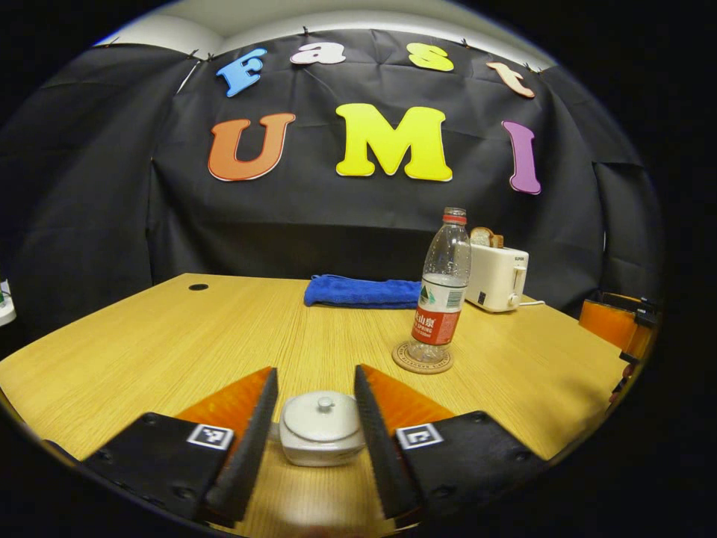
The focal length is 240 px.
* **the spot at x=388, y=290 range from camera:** 55.3 cm
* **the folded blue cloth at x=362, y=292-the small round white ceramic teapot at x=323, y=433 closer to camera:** the small round white ceramic teapot
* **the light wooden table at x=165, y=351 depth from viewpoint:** 22.7 cm
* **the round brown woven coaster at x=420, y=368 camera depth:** 27.7 cm
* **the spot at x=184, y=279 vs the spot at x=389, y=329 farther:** the spot at x=184, y=279
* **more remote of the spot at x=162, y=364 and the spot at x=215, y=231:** the spot at x=215, y=231
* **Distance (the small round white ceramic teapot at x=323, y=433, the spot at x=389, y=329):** 30.7 cm
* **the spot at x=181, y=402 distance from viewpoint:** 15.1 cm
